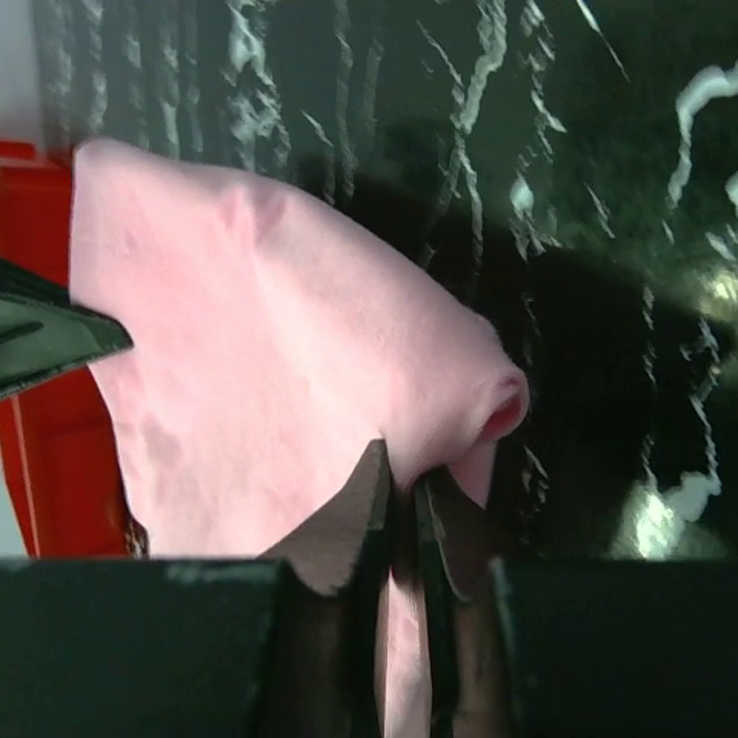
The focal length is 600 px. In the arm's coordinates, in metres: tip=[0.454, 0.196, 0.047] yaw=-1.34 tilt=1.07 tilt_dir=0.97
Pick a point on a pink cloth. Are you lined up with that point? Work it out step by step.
Pink cloth: pixel (295, 345)
Where the gripper would land if lowered vertically: (501, 429)
Offset right in the picture ≈ -0.045 m
Offset up in the picture ≈ 0.024 m
Picture right, in the arm's axes = (cos(yaw), sin(yaw)) = (cos(-1.34), sin(-1.34)) = (0.229, -0.973)
Picture up, in the arm's axes = (-sin(yaw), cos(yaw)) = (0.973, 0.229)
Move = offset right × picture right + offset up × picture up = -0.045 × (0.229, -0.973) + 0.024 × (0.973, 0.229) = (0.013, 0.049) m
New position = tip + move = (0.454, 0.196) + (0.013, 0.049) = (0.467, 0.245) m
Distance to move = √(0.013² + 0.049²) = 0.051 m
Lined up (within 0.02 m)? 0.051 ≥ 0.02, so no
